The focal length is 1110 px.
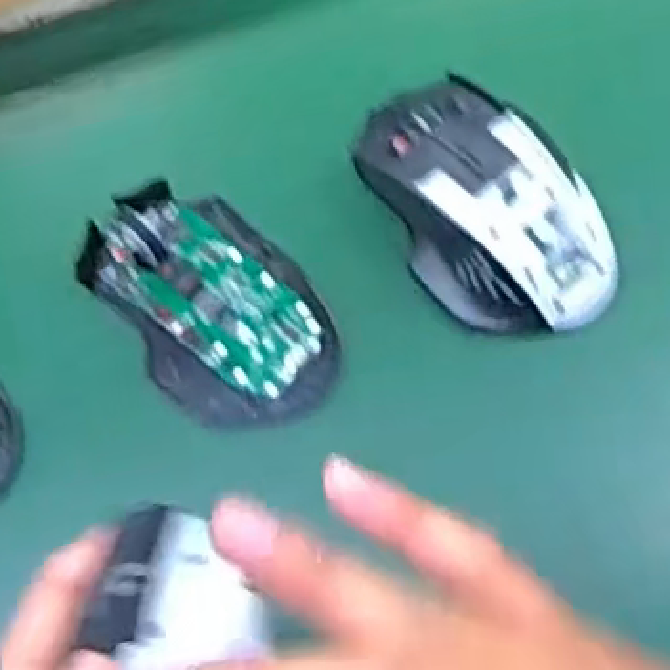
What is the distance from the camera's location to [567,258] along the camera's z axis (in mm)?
450

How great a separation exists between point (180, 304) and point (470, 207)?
12.1cm

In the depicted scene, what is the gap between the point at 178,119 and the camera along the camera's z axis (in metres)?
0.556

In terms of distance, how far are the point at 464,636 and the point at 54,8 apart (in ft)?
1.229

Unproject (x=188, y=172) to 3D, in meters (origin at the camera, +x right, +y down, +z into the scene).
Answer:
(-0.075, -0.082, 0.557)

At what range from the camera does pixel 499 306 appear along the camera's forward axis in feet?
1.472

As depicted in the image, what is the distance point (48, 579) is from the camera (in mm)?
315

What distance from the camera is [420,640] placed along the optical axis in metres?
0.245

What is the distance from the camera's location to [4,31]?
1.651 ft

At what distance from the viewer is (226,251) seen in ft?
1.497

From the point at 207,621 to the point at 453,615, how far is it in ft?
0.198

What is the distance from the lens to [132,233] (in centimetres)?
44.4

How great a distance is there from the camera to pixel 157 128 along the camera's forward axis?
1.809 ft

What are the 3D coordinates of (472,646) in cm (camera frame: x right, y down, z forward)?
(2.9, 6.7, 24.8)

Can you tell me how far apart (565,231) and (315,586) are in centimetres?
23.9

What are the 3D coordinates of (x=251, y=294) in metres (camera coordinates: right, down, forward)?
(-0.034, -0.016, 0.450)
